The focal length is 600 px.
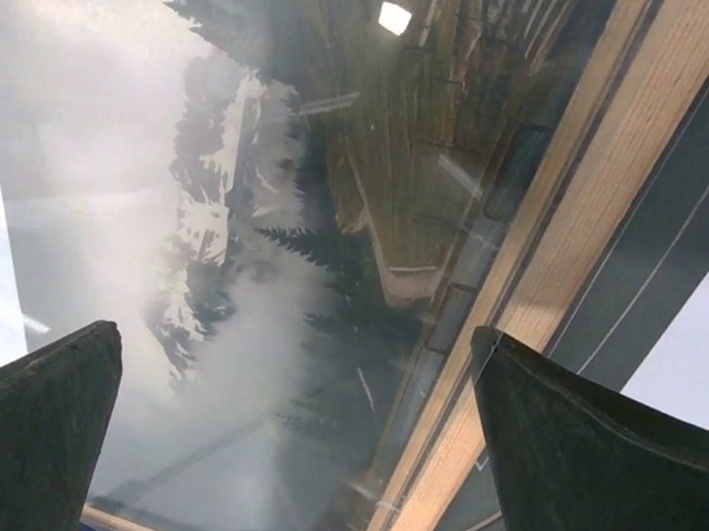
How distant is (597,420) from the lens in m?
0.09

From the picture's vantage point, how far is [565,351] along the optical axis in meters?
0.20

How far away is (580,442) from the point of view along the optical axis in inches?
3.52

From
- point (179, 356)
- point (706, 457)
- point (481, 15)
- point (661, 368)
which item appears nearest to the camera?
point (706, 457)

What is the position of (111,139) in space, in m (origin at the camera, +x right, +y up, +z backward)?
(-0.077, 0.040, -0.183)

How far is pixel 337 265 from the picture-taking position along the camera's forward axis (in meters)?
0.20

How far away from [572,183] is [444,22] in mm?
56

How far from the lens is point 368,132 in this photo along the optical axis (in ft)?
0.55

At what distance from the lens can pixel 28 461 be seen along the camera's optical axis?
98 millimetres

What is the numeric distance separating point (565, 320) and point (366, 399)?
0.08 metres

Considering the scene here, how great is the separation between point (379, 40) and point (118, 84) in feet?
0.26

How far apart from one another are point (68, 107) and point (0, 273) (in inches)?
3.41

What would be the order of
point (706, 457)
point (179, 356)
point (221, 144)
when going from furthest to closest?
point (179, 356) > point (221, 144) > point (706, 457)

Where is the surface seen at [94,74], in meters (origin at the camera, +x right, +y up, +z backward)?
(-0.077, 0.057, -0.170)

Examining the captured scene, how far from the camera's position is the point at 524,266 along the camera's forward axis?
0.19m

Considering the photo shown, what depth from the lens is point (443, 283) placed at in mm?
194

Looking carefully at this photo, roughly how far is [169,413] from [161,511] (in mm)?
80

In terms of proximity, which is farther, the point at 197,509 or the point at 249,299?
the point at 197,509

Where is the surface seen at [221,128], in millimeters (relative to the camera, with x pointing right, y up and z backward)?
(-40, 41, -175)

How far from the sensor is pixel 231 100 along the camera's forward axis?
0.17 metres

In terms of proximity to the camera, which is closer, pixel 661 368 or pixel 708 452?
pixel 708 452

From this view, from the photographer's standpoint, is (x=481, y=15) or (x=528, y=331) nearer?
(x=481, y=15)

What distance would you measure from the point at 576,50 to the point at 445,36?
0.03m
